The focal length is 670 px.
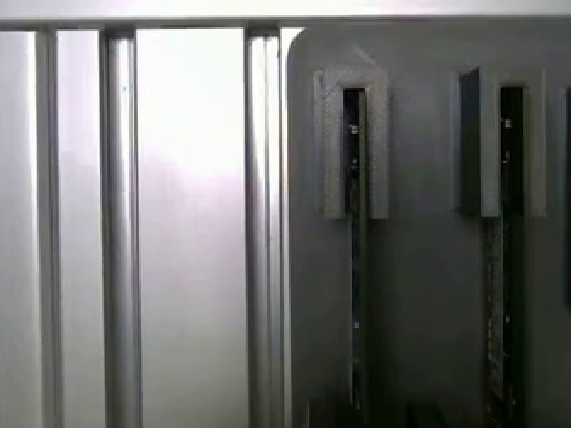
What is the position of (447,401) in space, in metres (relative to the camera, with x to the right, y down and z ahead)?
(0.042, 0.048, 0.173)

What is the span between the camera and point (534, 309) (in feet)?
0.563

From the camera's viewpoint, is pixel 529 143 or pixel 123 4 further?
pixel 123 4

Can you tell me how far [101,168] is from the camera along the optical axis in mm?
190

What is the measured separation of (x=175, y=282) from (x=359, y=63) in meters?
0.079

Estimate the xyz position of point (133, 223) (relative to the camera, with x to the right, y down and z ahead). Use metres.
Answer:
(-0.043, 0.002, 0.192)

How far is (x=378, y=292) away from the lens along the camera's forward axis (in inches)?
6.83

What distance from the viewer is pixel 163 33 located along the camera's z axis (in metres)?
0.185

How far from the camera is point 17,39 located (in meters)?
0.187

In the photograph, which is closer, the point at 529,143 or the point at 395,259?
the point at 529,143

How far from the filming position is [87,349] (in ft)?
0.634

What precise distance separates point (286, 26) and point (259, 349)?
90 millimetres

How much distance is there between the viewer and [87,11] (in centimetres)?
18.3

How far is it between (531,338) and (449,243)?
0.033 metres

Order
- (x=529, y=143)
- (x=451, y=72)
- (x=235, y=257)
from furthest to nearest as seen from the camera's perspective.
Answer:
(x=235, y=257) > (x=451, y=72) > (x=529, y=143)

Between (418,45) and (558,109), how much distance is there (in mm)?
39

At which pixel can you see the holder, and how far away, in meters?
[434, 265], 0.172 meters

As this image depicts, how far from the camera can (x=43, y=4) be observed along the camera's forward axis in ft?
0.603
